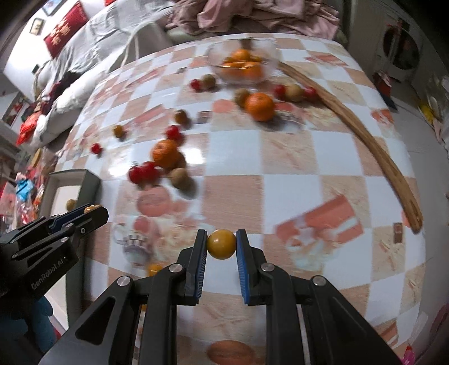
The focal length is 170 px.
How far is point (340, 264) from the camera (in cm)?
13.5
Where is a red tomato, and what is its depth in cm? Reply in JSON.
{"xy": [279, 89], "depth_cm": 20.7}
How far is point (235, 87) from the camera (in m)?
0.24
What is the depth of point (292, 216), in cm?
16.4
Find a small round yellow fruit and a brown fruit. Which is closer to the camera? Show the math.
Small round yellow fruit: at (222, 242), depth ≈ 11.2 cm
Brown fruit: at (240, 95), depth ≈ 20.6 cm
Comparison: 11.2 < 20.6
Answer: small round yellow fruit
